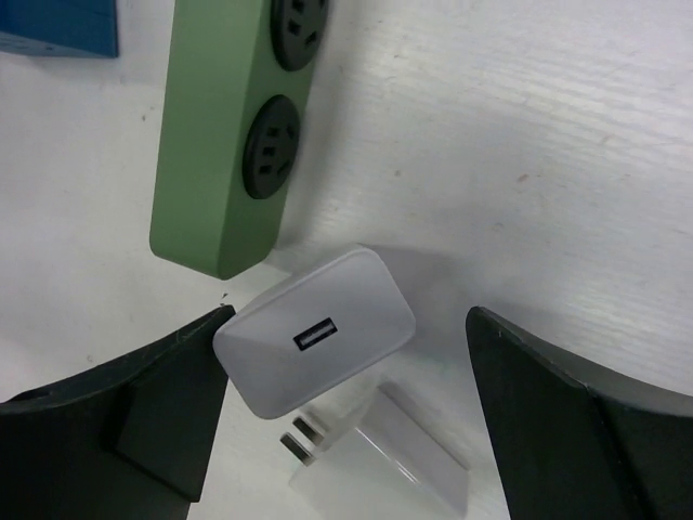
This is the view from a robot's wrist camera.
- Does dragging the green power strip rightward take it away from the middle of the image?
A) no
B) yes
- A
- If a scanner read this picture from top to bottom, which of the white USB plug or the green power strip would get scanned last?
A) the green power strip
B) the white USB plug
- B
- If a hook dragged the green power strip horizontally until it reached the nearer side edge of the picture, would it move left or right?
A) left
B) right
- A
